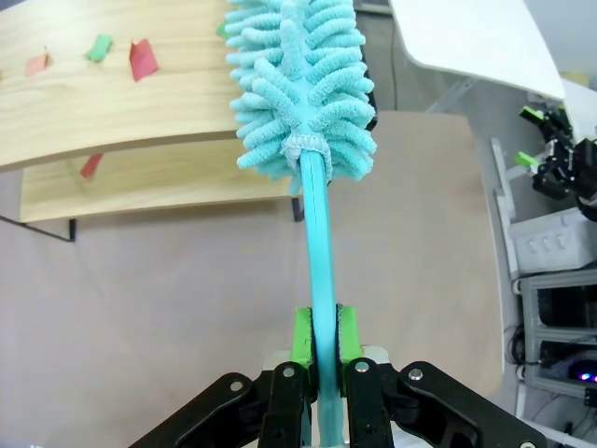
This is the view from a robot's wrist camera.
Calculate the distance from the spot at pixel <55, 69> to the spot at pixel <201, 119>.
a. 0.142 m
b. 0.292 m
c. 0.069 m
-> a.
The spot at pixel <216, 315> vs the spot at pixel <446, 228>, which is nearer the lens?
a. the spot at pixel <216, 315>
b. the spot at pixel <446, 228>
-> a.
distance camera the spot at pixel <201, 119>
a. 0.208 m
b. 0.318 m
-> a.
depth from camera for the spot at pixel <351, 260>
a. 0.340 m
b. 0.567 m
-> b.
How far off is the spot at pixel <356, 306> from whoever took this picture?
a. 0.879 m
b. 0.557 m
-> b.
